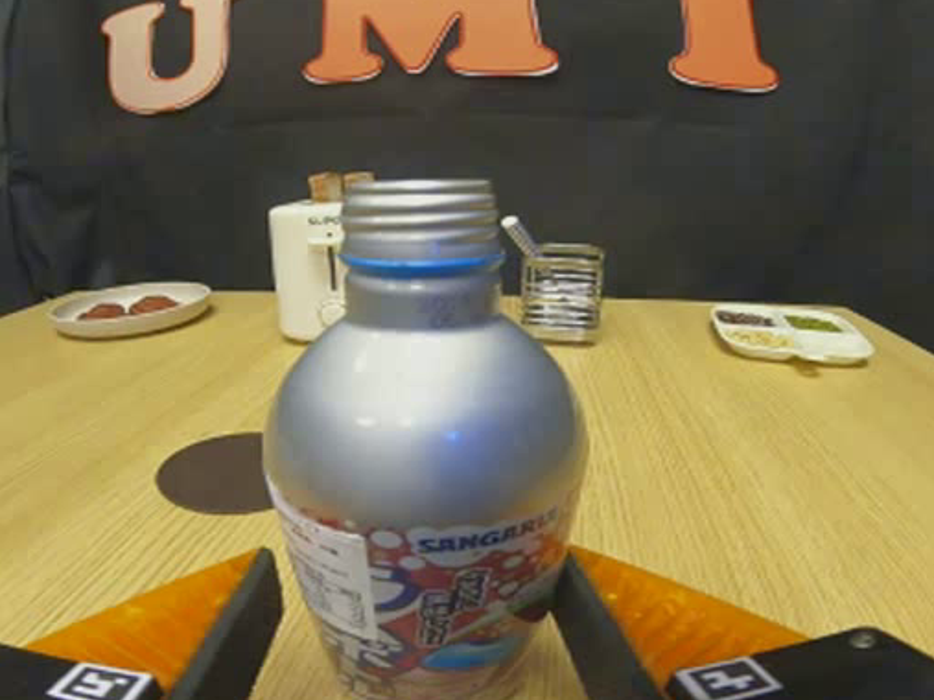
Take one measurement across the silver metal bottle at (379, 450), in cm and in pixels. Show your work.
Physical span ≈ 6.5 cm
Edge pixels: (264, 450), (584, 450)
Apparent span = 584 − 264 = 320 px
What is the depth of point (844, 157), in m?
0.643
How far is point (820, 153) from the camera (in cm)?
65.5
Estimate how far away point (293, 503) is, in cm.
11.9
